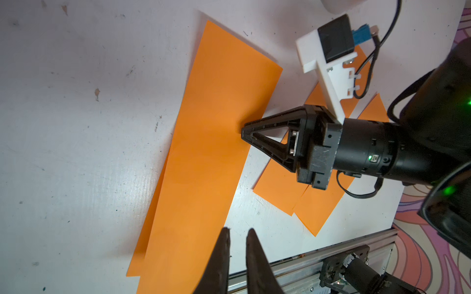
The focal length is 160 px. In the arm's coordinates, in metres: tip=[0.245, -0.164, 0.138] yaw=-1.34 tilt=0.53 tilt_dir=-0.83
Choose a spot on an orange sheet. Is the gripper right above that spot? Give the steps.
Orange sheet: at (234, 77)
Where the gripper would land: (190, 167)
Gap right in the image: about 0.060 m
Gap up in the image: about 0.102 m
Image right, in the arm's axes = (cos(yaw), sin(yaw)) = (cos(-1.34), sin(-1.34)) = (0.229, -0.973)
Image up, in the arm's axes = (-sin(yaw), cos(yaw)) = (0.973, 0.229)
Move = gap right * image right + gap up * image up = 0.060 * (0.229, -0.973) + 0.102 * (0.973, 0.229) = (0.113, -0.035) m
Goal = tip + move = (0.245, -0.164) + (0.113, -0.035) = (0.358, -0.199) m
Length of the move = sqrt(0.113^2 + (-0.035)^2) = 0.118 m
Lined up (within 0.02 m)? 0.118 >= 0.02, so no
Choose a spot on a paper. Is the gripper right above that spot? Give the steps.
Paper: at (278, 188)
Where the gripper would land: (190, 167)
Gap right in the image: about 0.142 m
Gap up in the image: about -0.058 m
Image right, in the arm's axes = (cos(yaw), sin(yaw)) = (cos(-1.34), sin(-1.34)) = (0.229, -0.973)
Image up, in the arm's axes = (-sin(yaw), cos(yaw)) = (0.973, 0.229)
Move = gap right * image right + gap up * image up = 0.142 * (0.229, -0.973) + (-0.058) * (0.973, 0.229) = (-0.024, -0.151) m
Goal = tip + move = (0.245, -0.164) + (-0.024, -0.151) = (0.221, -0.315) m
Length of the move = sqrt((-0.024)^2 + (-0.151)^2) = 0.153 m
Lined up (within 0.02 m)? 0.153 >= 0.02, so no
